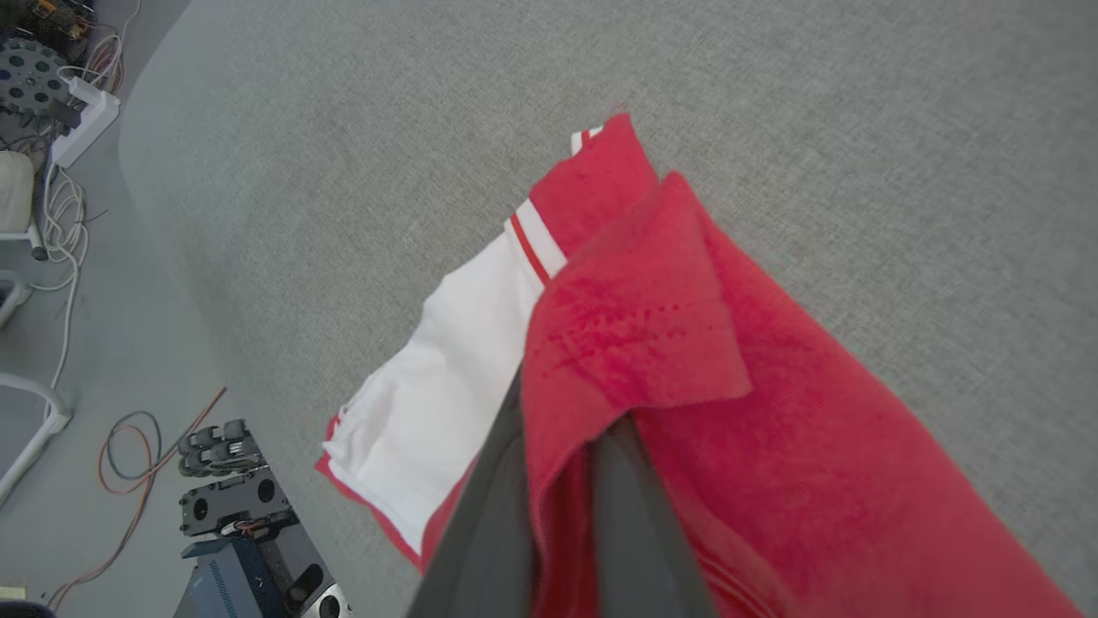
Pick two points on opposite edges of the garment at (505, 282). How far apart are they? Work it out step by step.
True size: about 17.3 cm
Edge pixels: (369, 506), (600, 127)
Apparent size = sqrt((600 - 369)^2 + (506 - 127)^2) = 444 px
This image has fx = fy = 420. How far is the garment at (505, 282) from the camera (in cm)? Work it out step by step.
Distance from the camera = focal length * true size / apparent size = 420 * 17.3 / 444 = 16.4 cm
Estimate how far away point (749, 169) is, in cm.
15.9
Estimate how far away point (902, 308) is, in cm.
13.4
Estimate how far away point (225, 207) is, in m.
0.278
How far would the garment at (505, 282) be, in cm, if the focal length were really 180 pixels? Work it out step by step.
Distance from the camera = focal length * true size / apparent size = 180 * 17.3 / 444 = 7.0 cm
